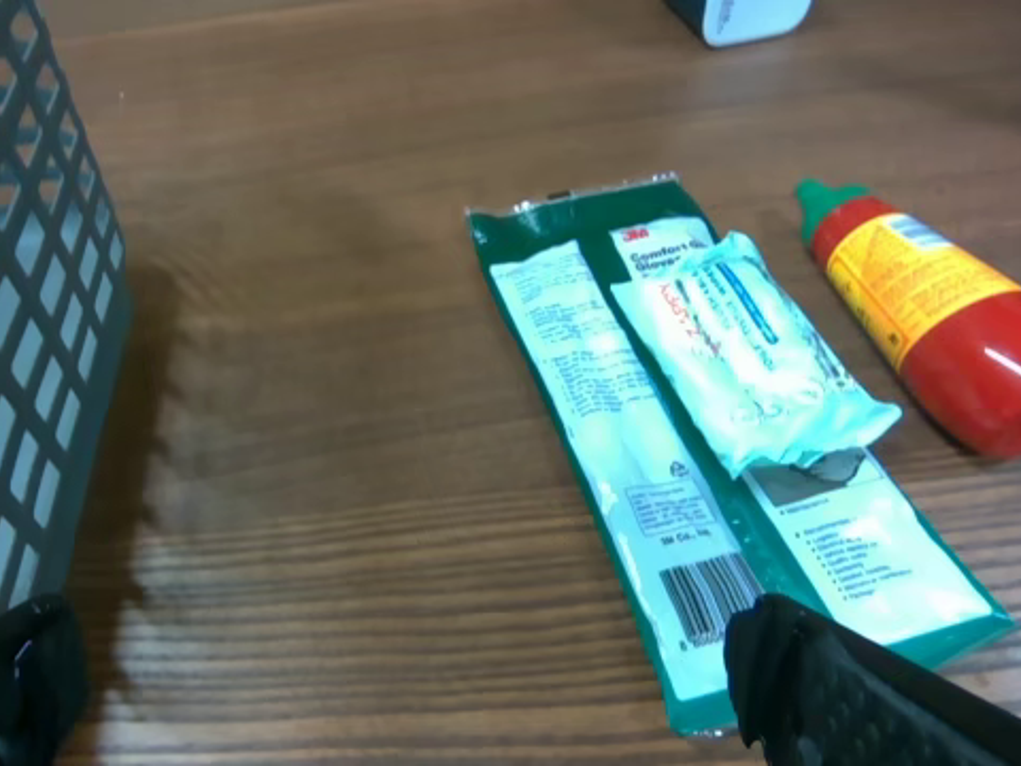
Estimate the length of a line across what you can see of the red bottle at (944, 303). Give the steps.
Physical span ≈ 5.7 cm
Edges: (896, 366), (978, 260)
Apparent span = √((978 - 896)² + (366 - 260)²) = 134 px
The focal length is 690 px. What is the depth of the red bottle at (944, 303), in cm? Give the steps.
Depth = focal length · physical span / apparent span = 690 · 5.7 / 134 = 29.4 cm
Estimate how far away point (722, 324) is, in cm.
31.8
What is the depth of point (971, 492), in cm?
30.3
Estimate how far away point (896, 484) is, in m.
0.295
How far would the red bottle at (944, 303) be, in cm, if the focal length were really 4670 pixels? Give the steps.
Depth = focal length · physical span / apparent span = 4670 · 5.7 / 134 = 198.6 cm
